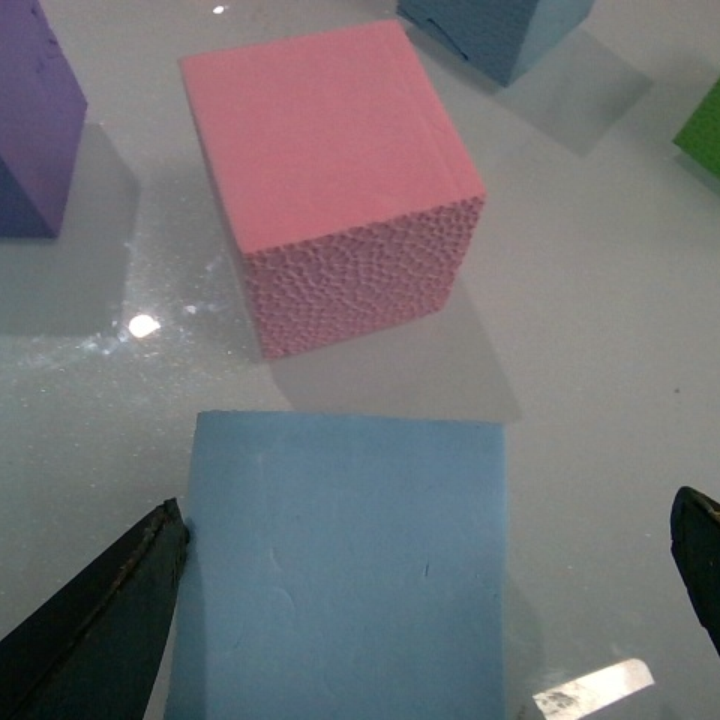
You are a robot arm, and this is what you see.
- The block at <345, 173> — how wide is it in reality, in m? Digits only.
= 0.059
